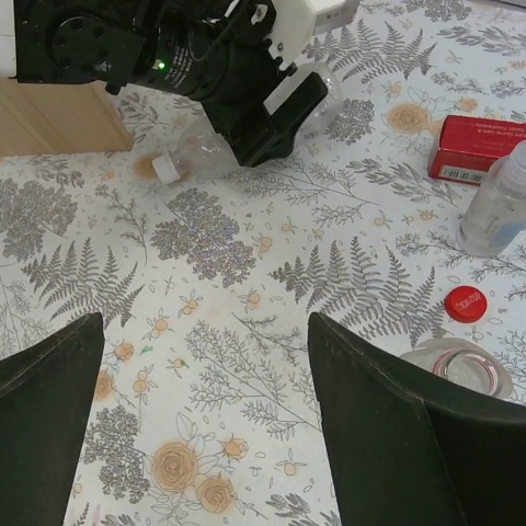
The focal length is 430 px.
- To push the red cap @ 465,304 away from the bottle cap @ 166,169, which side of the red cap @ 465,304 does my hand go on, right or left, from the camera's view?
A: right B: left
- B
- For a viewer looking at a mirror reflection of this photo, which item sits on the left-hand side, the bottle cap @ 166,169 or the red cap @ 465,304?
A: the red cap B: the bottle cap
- A
